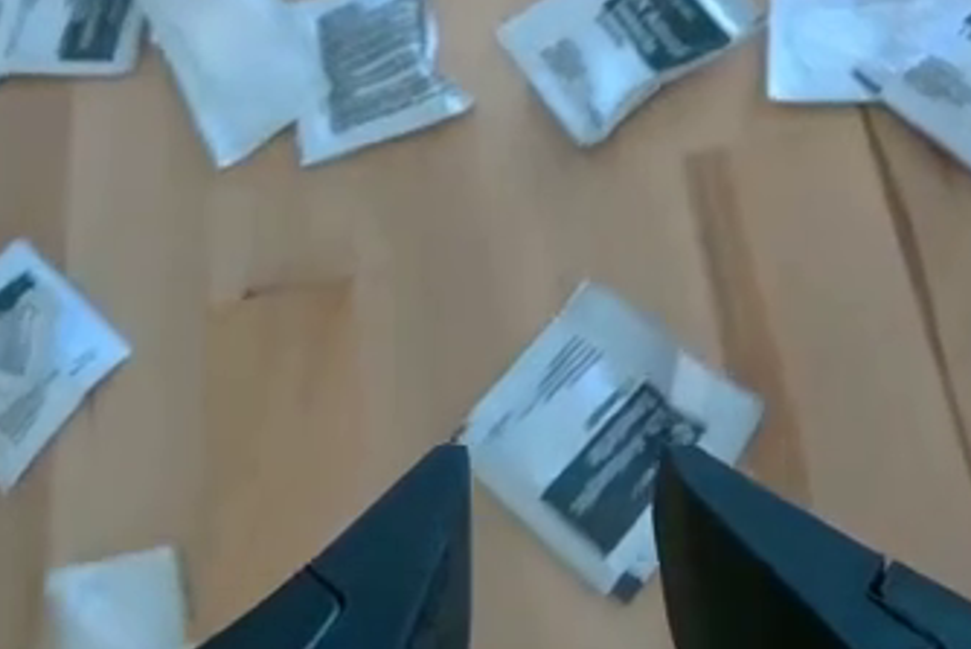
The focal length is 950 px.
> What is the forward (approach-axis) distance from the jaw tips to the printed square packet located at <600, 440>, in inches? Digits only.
3.9
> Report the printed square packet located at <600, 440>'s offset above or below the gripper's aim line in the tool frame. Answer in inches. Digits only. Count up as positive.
-1.7
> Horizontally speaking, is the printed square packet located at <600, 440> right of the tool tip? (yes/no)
yes
